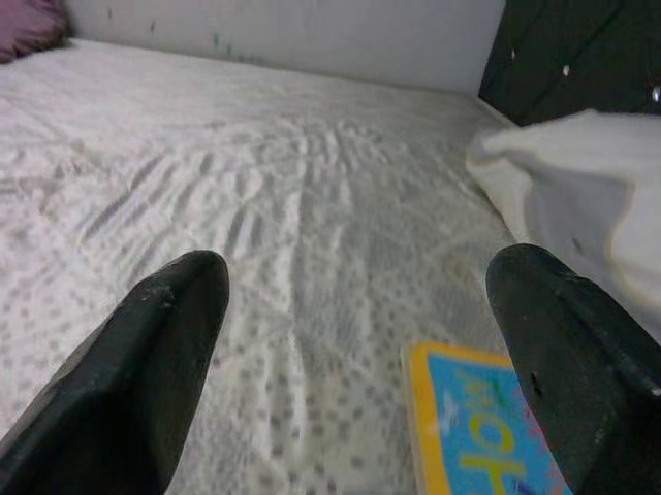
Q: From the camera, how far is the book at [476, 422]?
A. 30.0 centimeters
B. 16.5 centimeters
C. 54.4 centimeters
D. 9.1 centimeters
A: A
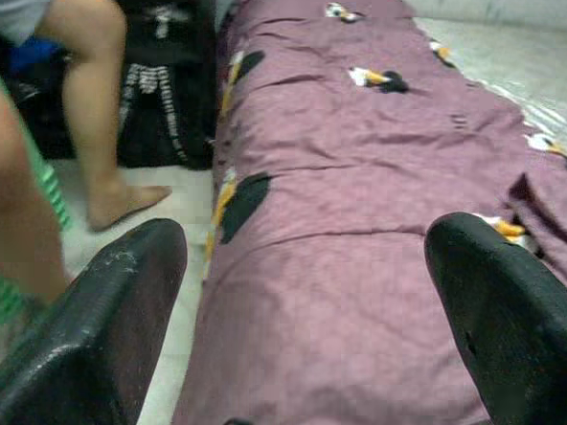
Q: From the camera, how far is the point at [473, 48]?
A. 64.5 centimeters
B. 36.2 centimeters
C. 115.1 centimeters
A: C
